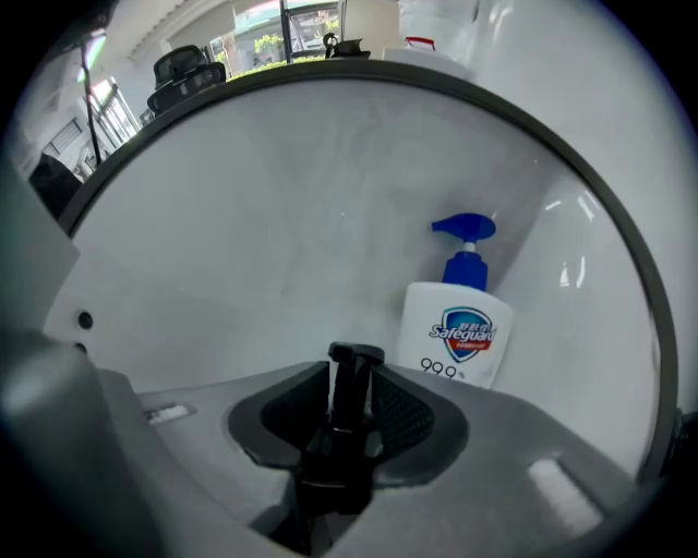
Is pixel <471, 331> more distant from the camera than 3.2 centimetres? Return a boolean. True
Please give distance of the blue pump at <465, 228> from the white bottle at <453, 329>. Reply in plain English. That's roughly 7.6 centimetres.
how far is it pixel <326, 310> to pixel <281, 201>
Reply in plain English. Around 10.0 centimetres, point to point.
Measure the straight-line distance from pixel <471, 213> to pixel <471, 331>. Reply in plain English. roughly 8.9 centimetres
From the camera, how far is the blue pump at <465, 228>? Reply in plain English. Estimated at 10.5 centimetres.
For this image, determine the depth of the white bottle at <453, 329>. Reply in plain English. The white bottle at <453, 329> sits about 8.1 centimetres away.
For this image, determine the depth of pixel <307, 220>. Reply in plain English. Estimated at 12.8 centimetres.
